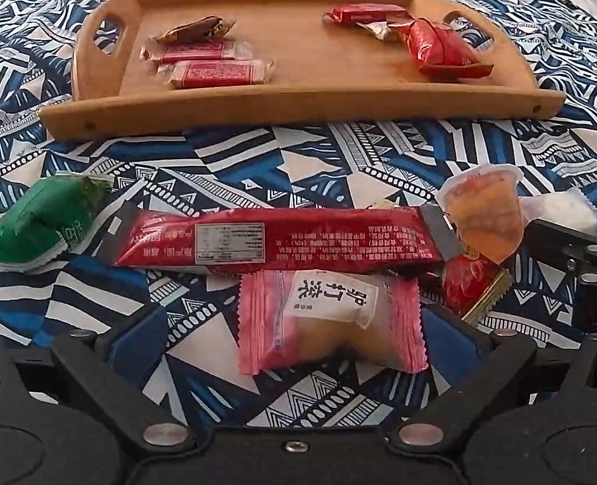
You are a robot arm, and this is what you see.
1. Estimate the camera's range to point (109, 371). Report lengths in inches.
3.1 inches
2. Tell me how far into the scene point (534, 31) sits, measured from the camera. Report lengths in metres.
0.447 metres
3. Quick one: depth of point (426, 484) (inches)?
2.1 inches
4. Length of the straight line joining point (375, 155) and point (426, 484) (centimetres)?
21.5 centimetres
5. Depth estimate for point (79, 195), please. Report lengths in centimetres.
18.0 centimetres
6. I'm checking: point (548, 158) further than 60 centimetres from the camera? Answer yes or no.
No
